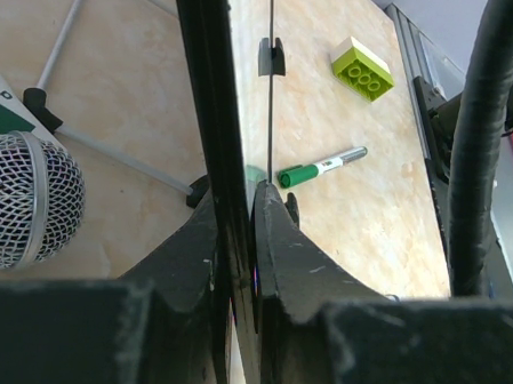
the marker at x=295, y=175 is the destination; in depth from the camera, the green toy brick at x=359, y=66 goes closer
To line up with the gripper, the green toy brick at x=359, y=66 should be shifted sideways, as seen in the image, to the left.
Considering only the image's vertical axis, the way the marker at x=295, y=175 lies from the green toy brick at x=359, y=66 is down.
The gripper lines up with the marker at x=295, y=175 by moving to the right.
